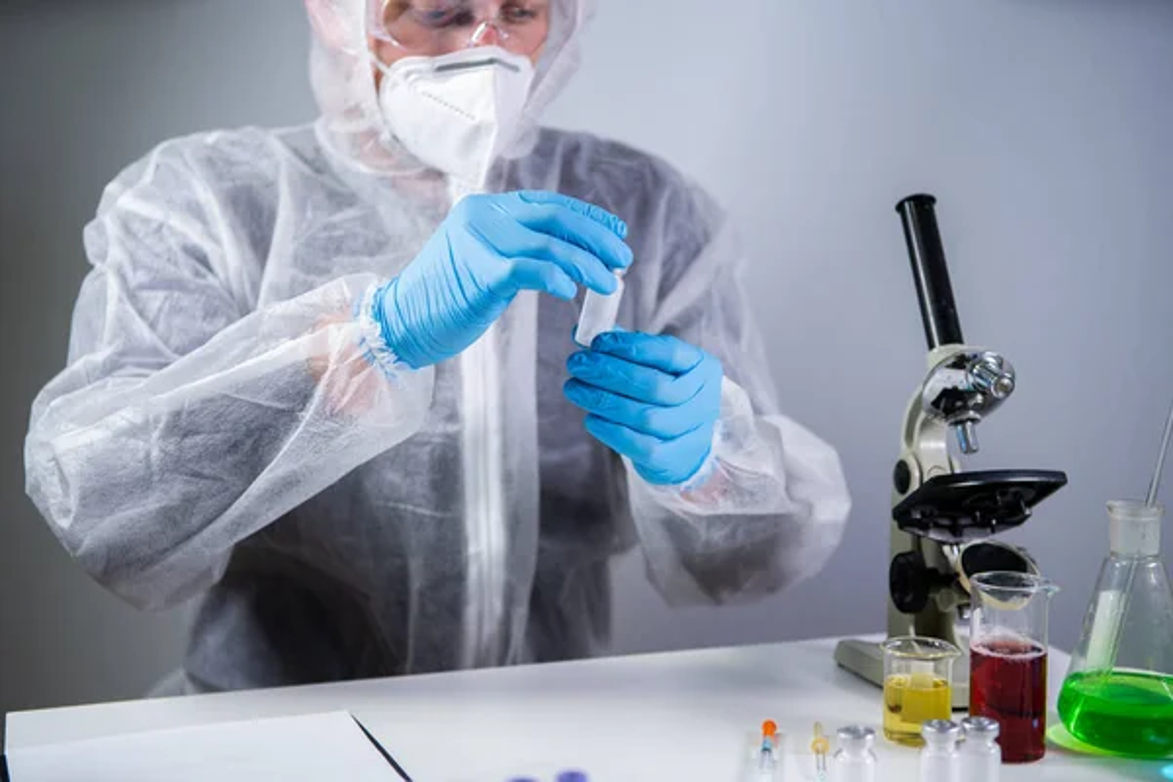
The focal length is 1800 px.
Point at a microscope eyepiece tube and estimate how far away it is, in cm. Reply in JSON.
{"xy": [929, 270], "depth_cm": 126.9}
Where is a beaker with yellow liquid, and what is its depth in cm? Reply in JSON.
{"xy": [915, 687], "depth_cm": 114.2}
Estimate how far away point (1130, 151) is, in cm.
162.5
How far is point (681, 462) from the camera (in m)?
1.287
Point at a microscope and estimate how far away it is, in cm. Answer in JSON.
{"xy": [937, 477], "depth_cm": 115.8}
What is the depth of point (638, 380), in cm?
123.9
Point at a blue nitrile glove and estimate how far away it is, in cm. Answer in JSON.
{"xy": [495, 268], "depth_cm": 115.5}
